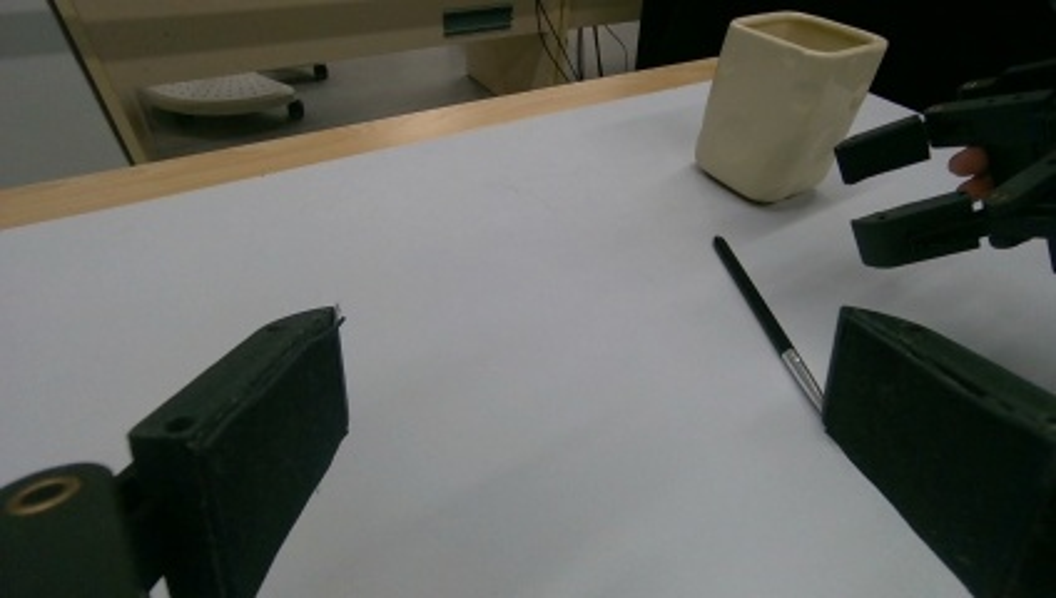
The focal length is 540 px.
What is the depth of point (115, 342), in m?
0.261
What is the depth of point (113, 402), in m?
0.236
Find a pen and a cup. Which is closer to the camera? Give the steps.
Pen: at (778, 340), depth ≈ 28.5 cm
Cup: at (798, 58), depth ≈ 32.2 cm
Depths: 28.5 < 32.2
Closer: pen
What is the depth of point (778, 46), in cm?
32.9
